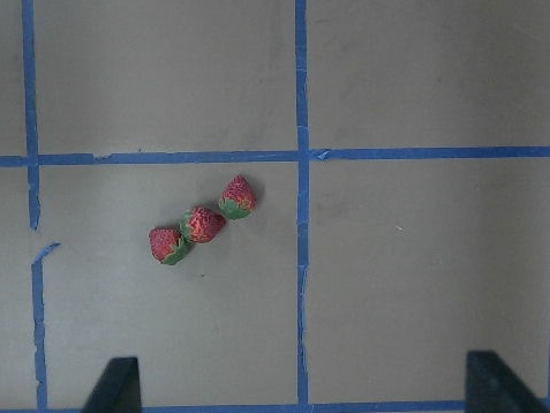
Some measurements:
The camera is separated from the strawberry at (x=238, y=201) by 468 millimetres.
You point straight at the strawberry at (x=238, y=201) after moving 34 millimetres to the left and 2 millimetres up.
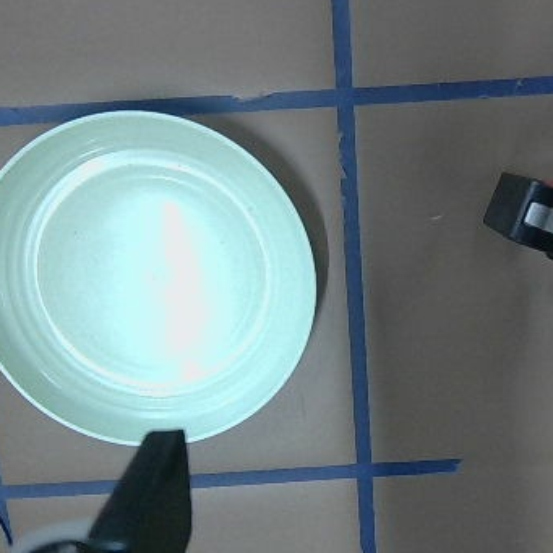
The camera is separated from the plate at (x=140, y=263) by 448 millimetres.
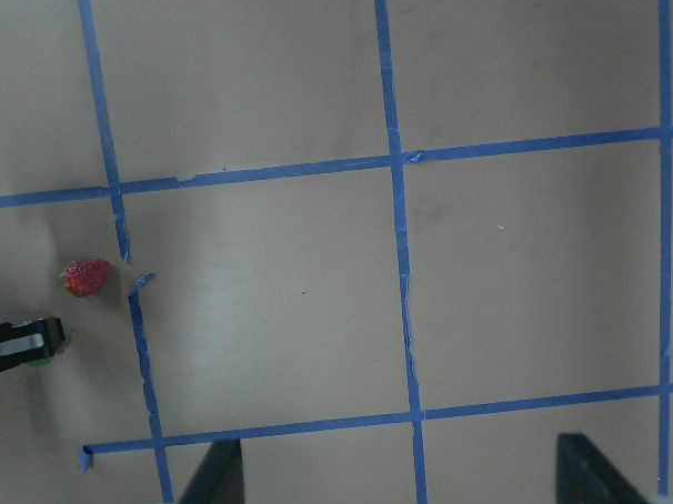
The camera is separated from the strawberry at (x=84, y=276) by 432 millimetres.
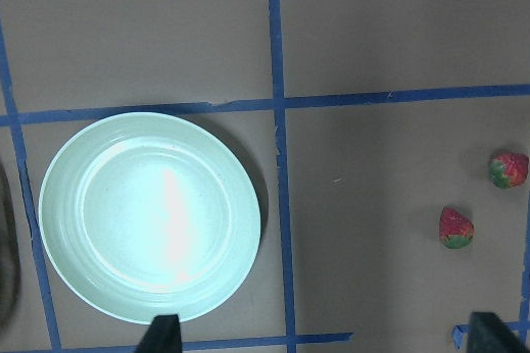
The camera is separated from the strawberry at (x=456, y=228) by 436 millimetres.
